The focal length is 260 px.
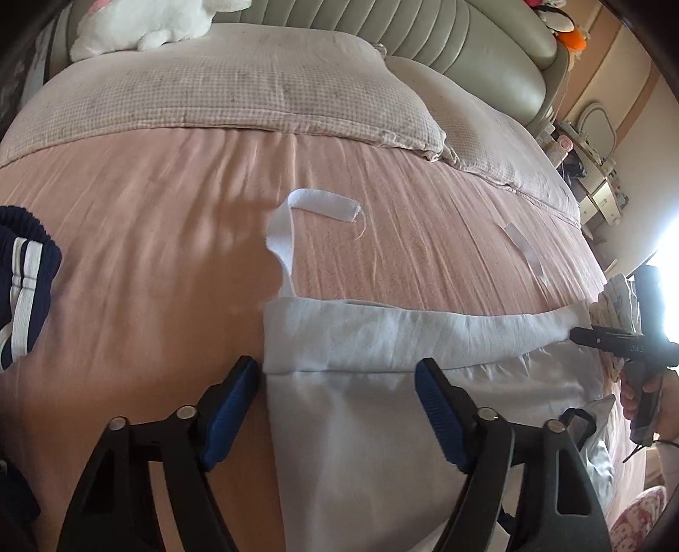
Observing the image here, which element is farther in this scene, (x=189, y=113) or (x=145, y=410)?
(x=189, y=113)

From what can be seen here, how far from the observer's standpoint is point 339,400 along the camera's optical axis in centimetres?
11.1

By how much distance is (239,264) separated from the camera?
0.434 ft

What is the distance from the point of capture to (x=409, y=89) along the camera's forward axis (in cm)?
26.7

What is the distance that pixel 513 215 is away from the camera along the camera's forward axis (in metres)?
0.319

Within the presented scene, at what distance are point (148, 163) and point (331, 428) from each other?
0.216 meters

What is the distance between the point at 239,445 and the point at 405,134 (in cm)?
31.6

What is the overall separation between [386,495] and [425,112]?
377mm

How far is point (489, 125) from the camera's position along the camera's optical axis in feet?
1.248

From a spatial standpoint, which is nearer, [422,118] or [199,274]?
[199,274]

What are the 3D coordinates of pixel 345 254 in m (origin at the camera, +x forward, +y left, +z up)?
(0.159, -0.005, 0.022)

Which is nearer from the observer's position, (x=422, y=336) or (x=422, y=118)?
(x=422, y=336)

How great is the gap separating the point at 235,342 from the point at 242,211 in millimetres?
84

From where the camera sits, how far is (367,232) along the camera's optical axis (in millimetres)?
176

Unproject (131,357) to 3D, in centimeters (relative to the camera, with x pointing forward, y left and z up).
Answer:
(8.9, 9.3, -3.0)

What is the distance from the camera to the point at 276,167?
0.182 metres

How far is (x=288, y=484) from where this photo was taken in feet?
0.281

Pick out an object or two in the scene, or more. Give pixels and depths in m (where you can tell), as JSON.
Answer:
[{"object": "pale garment", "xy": [374, 407], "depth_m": 0.114}, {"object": "padded headboard", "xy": [382, 25]}]
